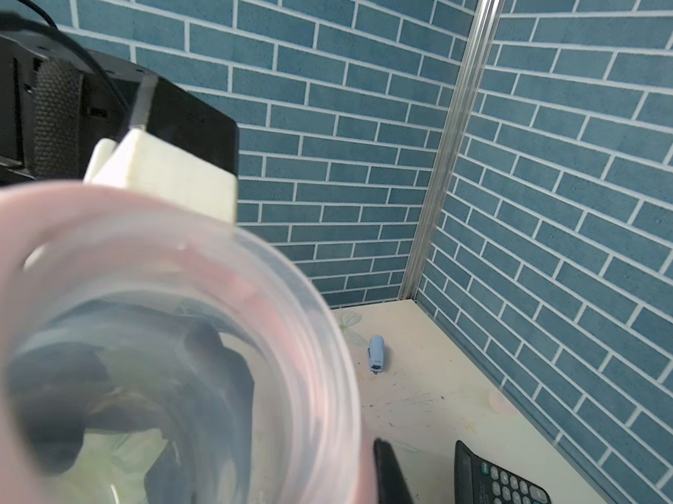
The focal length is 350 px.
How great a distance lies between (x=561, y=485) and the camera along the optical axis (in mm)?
515

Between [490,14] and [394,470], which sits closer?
[394,470]

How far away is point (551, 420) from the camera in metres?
0.61

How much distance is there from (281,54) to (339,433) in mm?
593

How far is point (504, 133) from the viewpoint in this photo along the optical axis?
0.67 metres

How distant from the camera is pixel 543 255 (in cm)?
61.0

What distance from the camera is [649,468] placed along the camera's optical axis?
0.48 m

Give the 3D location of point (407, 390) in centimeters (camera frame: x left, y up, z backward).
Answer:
(-12.6, -22.8, -61.7)

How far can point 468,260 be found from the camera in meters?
0.76

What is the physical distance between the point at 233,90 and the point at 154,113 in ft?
1.70

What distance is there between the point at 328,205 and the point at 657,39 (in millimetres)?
543

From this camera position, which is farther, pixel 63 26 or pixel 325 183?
pixel 325 183

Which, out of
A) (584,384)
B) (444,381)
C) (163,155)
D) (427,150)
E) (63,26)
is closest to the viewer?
(163,155)

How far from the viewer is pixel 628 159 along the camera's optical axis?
491 millimetres

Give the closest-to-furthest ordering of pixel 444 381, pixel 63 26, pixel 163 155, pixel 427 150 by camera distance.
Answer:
pixel 163 155
pixel 63 26
pixel 444 381
pixel 427 150

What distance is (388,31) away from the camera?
2.043 ft

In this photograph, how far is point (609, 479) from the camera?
0.53 meters

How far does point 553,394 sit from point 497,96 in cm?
52.3

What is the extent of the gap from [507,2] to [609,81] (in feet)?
0.84

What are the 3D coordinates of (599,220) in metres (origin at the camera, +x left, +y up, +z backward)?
(-0.405, 0.045, -0.529)

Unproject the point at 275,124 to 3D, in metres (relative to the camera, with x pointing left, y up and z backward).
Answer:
(0.102, 0.201, -0.611)

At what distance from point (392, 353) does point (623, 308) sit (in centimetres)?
38.2
